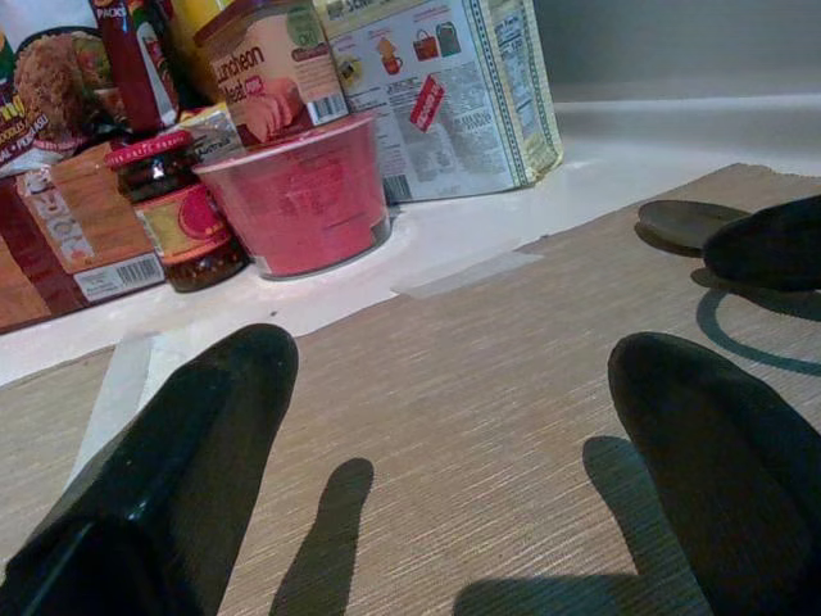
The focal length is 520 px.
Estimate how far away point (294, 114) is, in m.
0.312
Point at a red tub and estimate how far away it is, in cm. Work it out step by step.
Location: (300, 199)
Opposite edges: (232, 226), (380, 178)
Size in pixels = √((380 - 232)² + (226 - 178)²) = 156 px
Physical size ≈ 10.4 cm
Depth = focal length · physical size / size in pixels = 520 · 10.4 / 156 = 34.7 cm
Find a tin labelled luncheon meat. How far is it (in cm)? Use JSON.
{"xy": [266, 48], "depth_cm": 29.5}
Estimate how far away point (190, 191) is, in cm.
36.4
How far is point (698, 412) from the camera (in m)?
0.075
